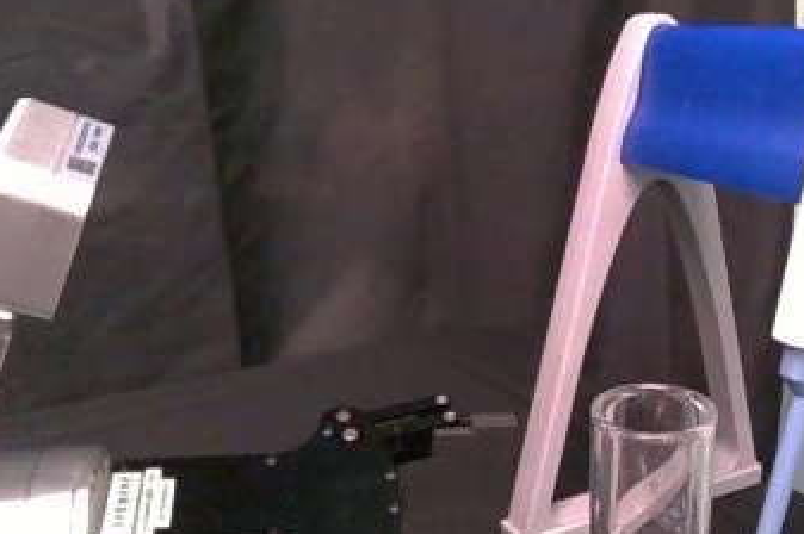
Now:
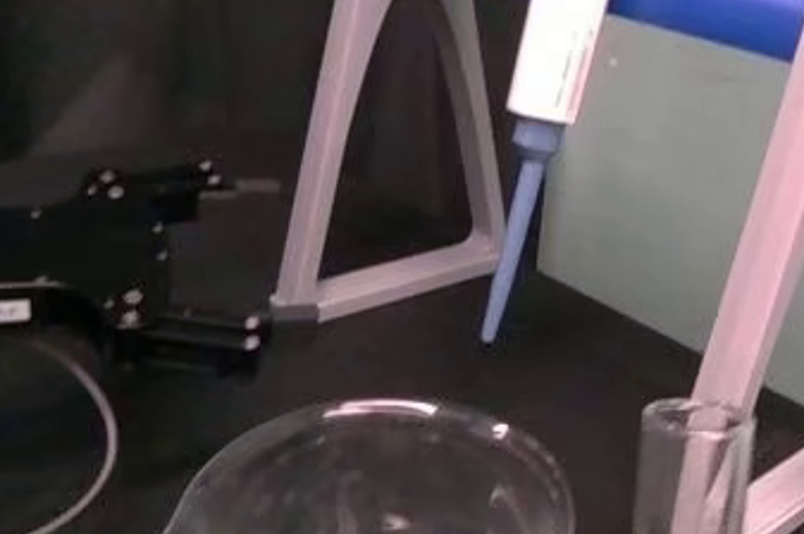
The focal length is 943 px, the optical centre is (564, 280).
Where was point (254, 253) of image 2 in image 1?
[486, 467]
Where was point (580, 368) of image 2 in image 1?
out of view
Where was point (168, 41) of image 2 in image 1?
[409, 246]
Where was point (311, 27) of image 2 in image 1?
[544, 225]
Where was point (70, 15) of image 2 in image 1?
[322, 226]
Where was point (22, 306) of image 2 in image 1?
out of view
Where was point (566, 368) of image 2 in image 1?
out of view
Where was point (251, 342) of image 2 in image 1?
out of view
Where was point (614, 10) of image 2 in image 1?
out of view
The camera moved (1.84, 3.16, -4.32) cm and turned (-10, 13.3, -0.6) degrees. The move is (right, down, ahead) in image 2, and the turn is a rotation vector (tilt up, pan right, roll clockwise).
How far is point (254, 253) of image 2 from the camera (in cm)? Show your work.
Same point in image 1: (486, 467)
Lens distortion: small
Corrected for the turn = (486, 467) rotated by (10, -13.3, 0.6) degrees = (259, 302)
Disparity in y = 302 − 253 = 49 px
Pixels from centre = 302 − 280 = 22 px
Depth = (focal length × move down − pixels from centre × move ahead) ÷ disparity = (943 × 3.16 − 22 × (-4.32)) ÷ 49 = (2979.88 − (-95.04)) ÷ 49 = 3074.92 ÷ 49 = 62.8 cm
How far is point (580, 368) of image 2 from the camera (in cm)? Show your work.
Same point in image 1: out of view, so can't triangulate
Estimated depth ≈ 54.3 cm
